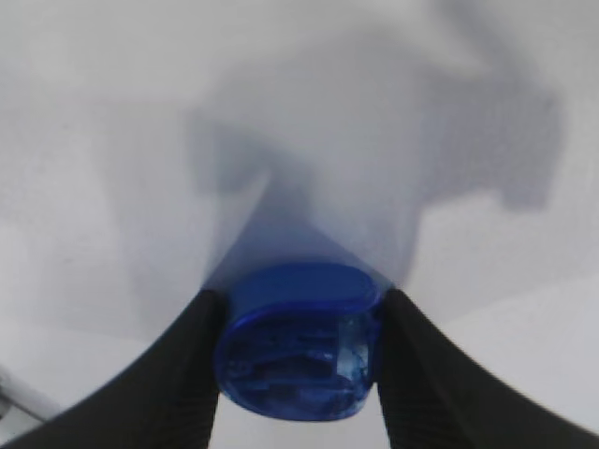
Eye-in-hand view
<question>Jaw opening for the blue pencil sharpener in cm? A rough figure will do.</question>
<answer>3 centimetres.</answer>
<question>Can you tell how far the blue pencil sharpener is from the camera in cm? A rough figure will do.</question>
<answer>10 centimetres.</answer>
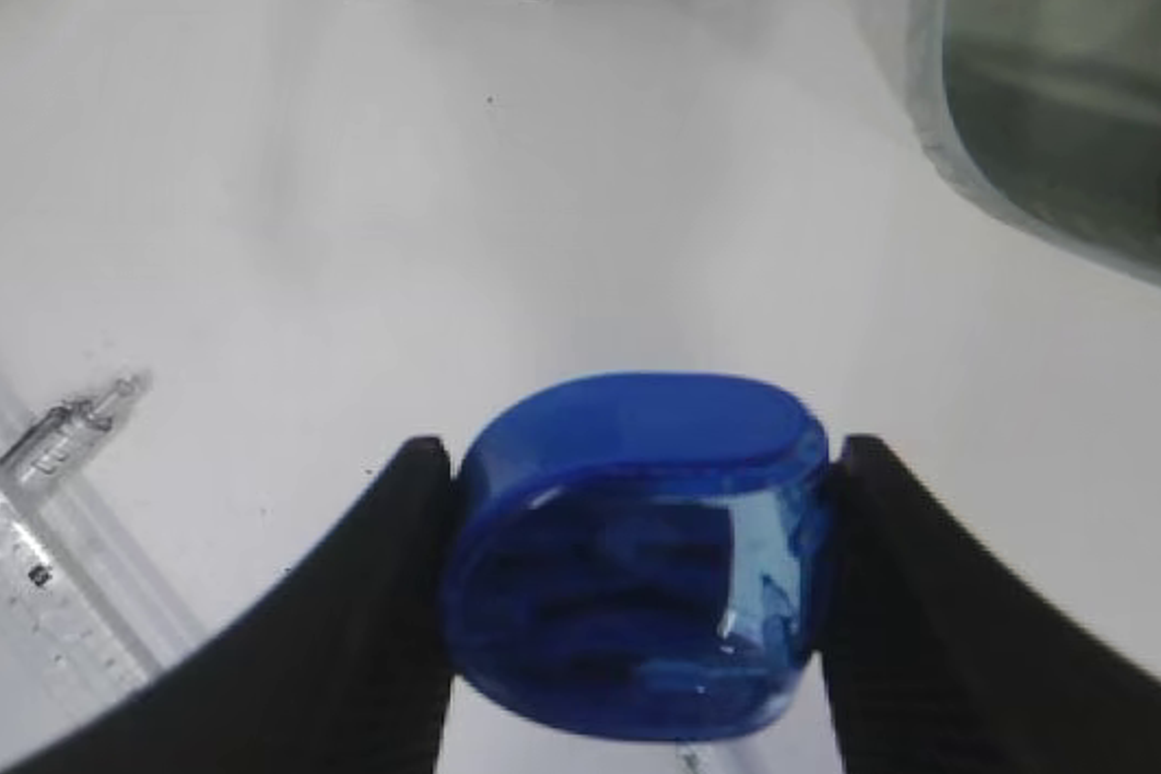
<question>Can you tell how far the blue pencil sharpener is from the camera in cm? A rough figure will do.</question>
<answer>10 centimetres.</answer>
